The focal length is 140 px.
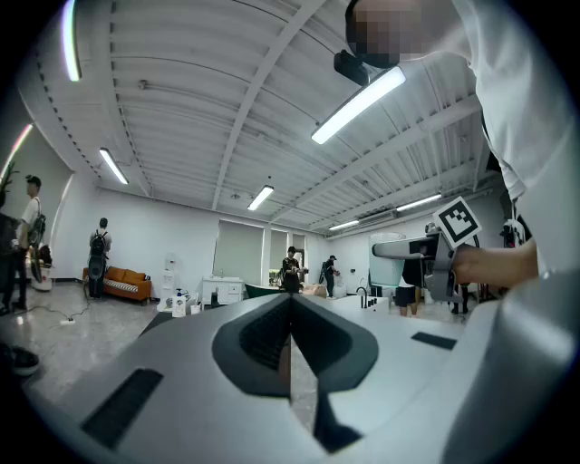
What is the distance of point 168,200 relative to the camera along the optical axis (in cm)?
296.8

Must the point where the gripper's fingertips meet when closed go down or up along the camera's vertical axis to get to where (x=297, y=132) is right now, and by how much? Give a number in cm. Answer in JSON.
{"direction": "up", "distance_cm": 138.7}

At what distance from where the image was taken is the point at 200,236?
3.528 metres

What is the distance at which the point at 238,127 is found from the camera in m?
1.365

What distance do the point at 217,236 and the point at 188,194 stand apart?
1.456 meters

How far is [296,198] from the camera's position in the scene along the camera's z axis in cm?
346.1

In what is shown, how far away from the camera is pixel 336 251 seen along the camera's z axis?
18.595 feet

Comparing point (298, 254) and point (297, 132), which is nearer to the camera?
point (297, 132)

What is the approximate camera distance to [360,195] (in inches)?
126.27

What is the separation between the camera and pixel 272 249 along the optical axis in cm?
480.5

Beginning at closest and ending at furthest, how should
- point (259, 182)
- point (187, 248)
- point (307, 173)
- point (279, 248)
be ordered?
1. point (307, 173)
2. point (259, 182)
3. point (187, 248)
4. point (279, 248)

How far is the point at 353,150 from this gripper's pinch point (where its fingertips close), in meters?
2.459

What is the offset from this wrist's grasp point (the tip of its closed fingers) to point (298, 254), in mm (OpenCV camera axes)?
(355, 940, 5189)

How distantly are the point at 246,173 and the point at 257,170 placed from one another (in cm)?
25.9

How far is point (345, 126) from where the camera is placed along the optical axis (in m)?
1.507

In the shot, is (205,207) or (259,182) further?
(205,207)

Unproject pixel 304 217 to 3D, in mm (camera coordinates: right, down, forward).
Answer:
(554, -396, 4812)

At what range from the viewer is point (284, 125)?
155.1cm

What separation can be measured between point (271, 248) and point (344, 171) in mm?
3471

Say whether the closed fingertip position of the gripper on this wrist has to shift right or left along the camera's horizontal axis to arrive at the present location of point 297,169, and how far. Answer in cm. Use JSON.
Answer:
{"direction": "right", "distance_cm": 14.7}

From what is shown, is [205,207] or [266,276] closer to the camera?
[205,207]

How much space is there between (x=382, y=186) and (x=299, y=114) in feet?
8.226

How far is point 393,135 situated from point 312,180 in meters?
1.698

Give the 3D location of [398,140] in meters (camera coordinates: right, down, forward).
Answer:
(1.596, -1.295, 1.474)

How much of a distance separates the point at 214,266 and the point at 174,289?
49.60 inches

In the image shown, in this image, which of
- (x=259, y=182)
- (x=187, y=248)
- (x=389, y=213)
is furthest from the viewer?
(x=389, y=213)

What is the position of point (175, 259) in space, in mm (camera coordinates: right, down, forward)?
(-2884, 778, 2823)
